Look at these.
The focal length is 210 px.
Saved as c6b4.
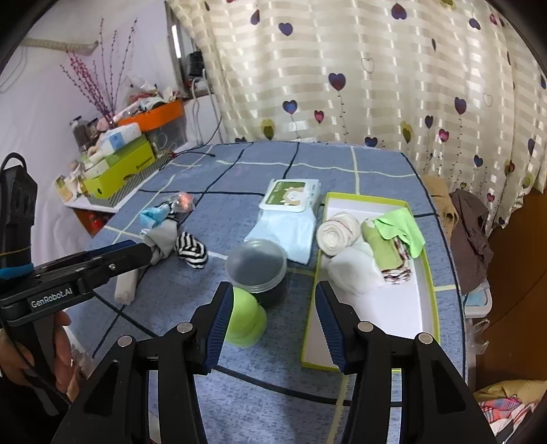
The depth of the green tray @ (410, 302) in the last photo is 22.4 centimeters.
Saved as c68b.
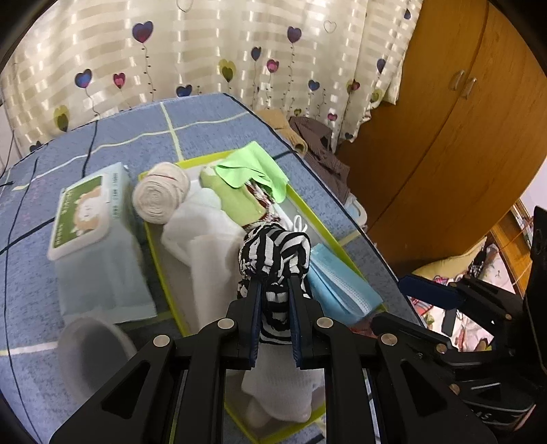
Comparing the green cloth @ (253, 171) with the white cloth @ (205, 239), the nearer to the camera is the white cloth.
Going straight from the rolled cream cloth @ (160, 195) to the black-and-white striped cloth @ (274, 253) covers 11.2 centimeters.
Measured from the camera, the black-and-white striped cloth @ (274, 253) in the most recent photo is 12.6 centimeters away.
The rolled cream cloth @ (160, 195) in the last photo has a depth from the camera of 16.1 centimeters.
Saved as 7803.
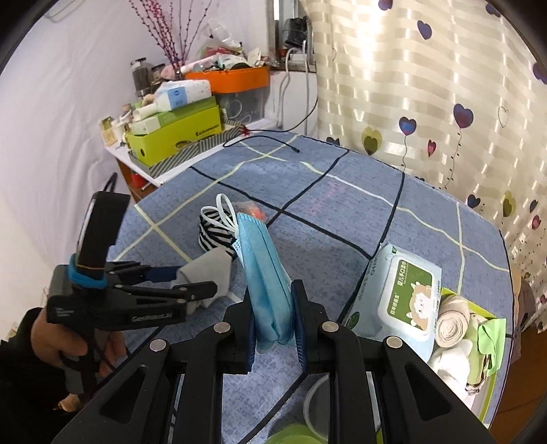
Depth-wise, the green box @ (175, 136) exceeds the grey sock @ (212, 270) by 26.1 centimeters.
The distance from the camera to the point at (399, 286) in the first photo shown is 24.4 centimeters.
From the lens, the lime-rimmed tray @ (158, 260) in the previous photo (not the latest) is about 15.2 centimeters away.
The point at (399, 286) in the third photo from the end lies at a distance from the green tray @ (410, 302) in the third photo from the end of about 2.8 centimeters.
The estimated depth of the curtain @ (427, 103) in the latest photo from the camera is 33.1 centimeters.
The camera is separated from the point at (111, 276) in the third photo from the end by 11.7 centimeters.
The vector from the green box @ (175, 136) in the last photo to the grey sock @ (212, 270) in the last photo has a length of 45.2 centimeters.
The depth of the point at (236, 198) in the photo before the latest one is 20.1 centimeters.
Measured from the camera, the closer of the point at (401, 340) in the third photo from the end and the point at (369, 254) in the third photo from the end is the point at (401, 340) in the third photo from the end.
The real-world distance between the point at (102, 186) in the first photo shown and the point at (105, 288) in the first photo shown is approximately 41.1 centimeters.
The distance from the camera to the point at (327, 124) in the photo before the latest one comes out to 79.9 centimeters.
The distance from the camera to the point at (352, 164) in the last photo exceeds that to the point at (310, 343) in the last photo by 38.7 centimeters.
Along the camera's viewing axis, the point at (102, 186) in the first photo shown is 50.5 centimeters out.
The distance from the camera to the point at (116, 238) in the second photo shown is 11.7 centimeters.
